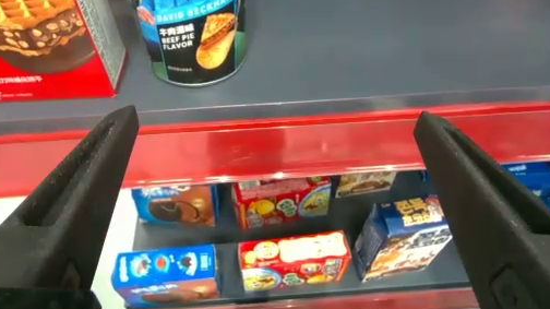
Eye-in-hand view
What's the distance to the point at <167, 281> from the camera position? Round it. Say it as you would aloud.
Forty-six centimetres.
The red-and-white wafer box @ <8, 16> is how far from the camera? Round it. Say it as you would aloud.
Seventeen centimetres.
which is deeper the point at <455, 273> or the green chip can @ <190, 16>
The point at <455, 273>.
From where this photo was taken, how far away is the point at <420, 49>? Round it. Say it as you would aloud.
Twenty-five centimetres.
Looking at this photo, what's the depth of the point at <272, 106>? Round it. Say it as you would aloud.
Twenty-two centimetres.
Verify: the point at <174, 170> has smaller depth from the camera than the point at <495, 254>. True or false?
False.
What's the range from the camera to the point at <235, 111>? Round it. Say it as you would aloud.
Twenty-two centimetres.
